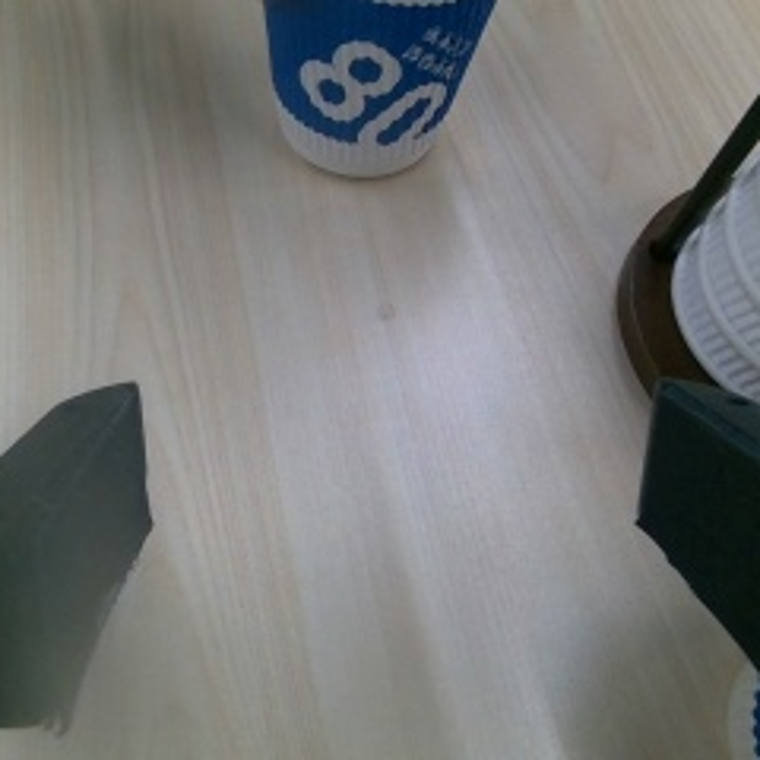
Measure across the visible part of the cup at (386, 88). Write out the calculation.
Physical size ≈ 5.6 cm
Edges: (277, 88), (457, 88)
Size in pixels = 457 - 277 = 180 px
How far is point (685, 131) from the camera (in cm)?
24.8
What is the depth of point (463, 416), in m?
0.202
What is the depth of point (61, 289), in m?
0.220
